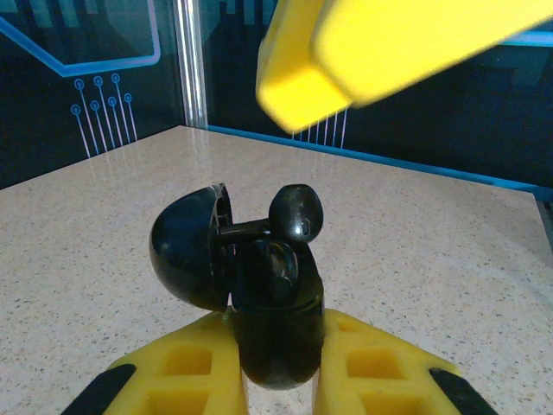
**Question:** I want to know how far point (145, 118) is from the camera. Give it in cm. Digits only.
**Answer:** 70.4

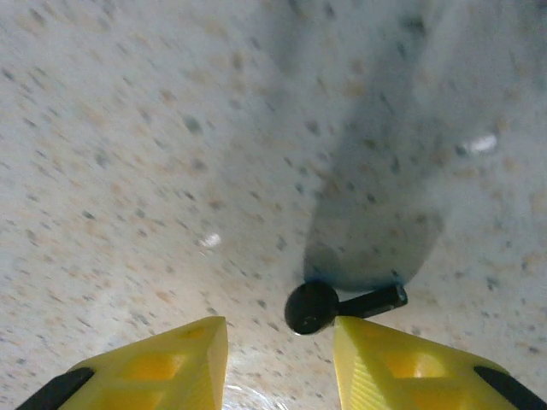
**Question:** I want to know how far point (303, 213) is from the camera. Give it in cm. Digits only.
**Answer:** 8.5

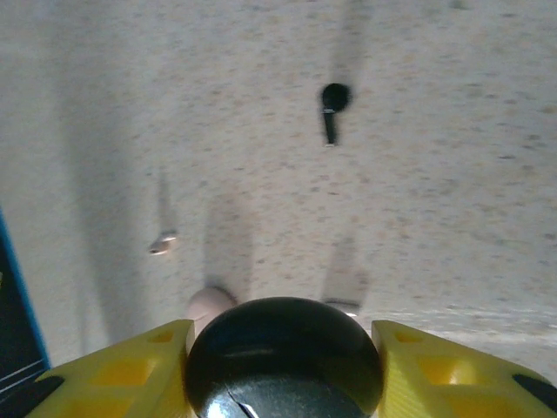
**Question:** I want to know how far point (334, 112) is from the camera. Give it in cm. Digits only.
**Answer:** 18.4

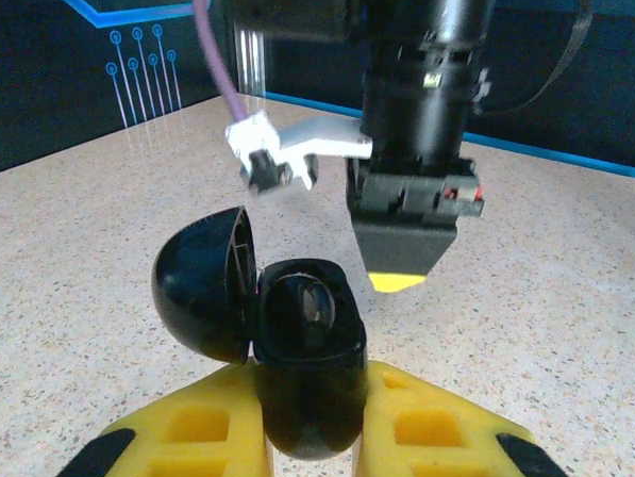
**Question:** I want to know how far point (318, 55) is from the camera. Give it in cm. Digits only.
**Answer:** 72.9

